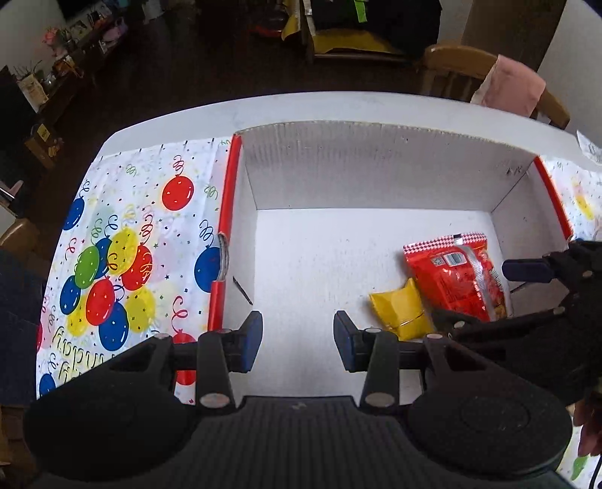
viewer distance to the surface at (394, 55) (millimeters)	1462
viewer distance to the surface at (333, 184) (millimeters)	252
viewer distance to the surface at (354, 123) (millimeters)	193
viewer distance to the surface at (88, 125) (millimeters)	1526
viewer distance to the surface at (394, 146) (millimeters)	208
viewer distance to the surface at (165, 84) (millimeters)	1627
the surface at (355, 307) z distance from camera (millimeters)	243
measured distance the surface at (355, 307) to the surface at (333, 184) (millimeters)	114
